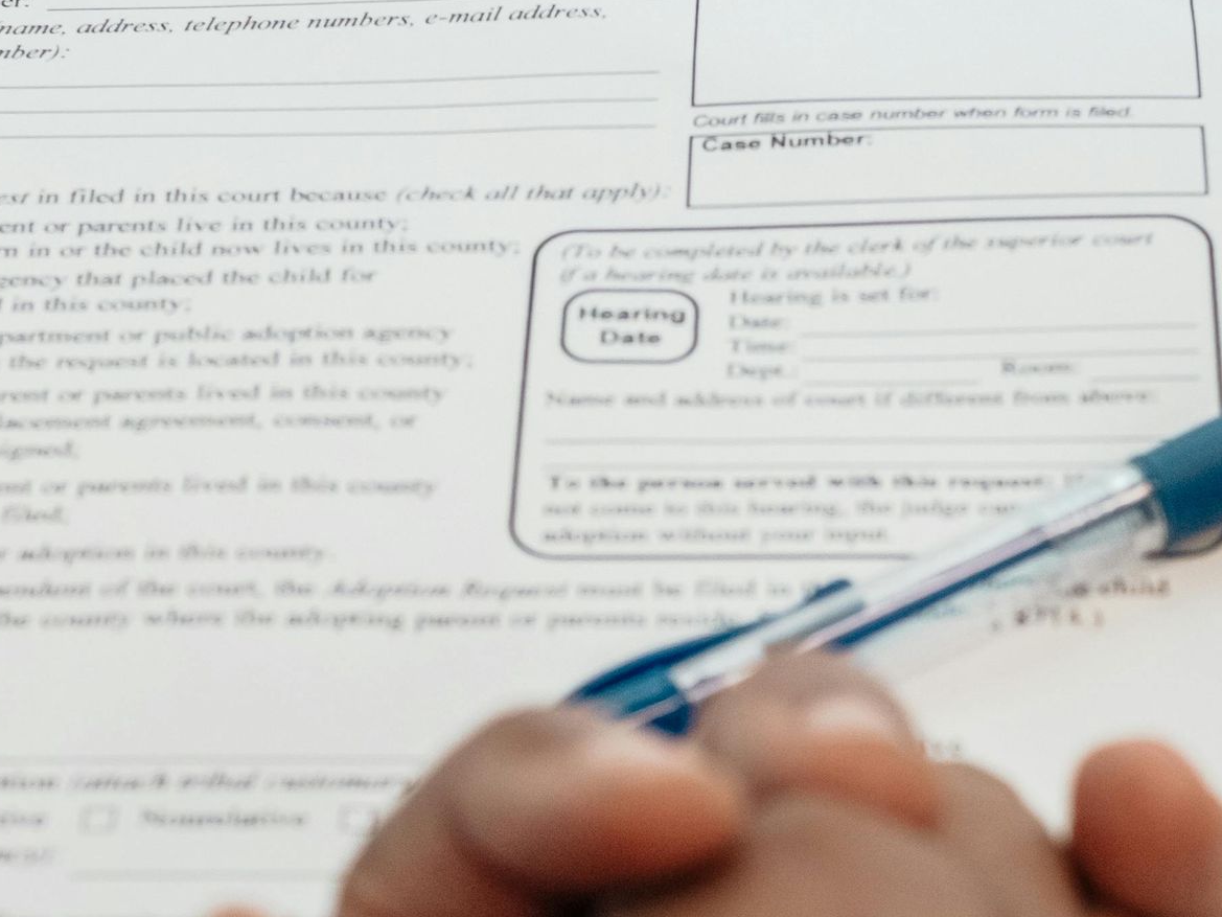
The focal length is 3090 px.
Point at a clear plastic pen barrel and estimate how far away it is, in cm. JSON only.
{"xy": [955, 588], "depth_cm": 37.3}
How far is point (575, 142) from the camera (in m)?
0.421
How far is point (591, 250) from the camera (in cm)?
41.0
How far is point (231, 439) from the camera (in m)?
0.398
